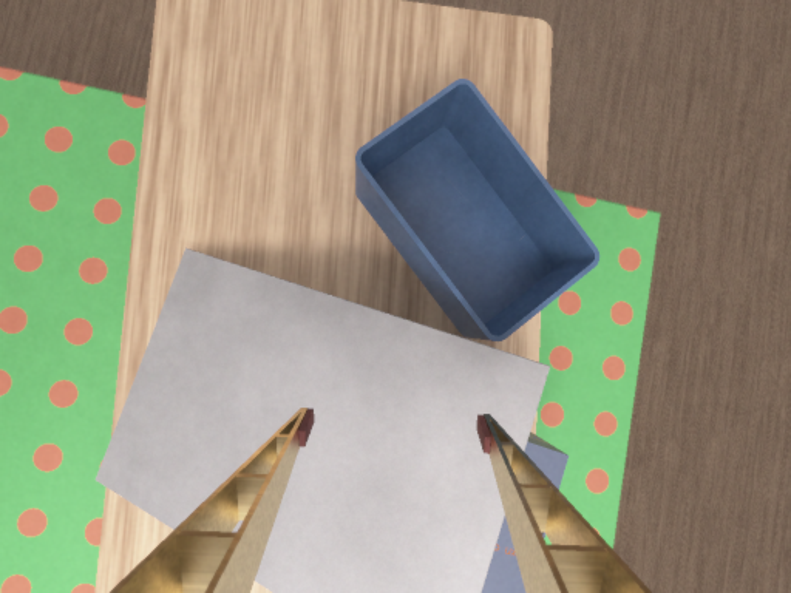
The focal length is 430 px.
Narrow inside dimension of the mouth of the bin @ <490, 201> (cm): 7.8
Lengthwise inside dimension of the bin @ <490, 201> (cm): 12.9
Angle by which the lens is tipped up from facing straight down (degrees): 6
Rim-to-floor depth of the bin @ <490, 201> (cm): 5.7
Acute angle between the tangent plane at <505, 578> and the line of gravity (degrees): 90
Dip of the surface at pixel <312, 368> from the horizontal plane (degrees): 24
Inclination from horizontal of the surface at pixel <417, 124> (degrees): 90
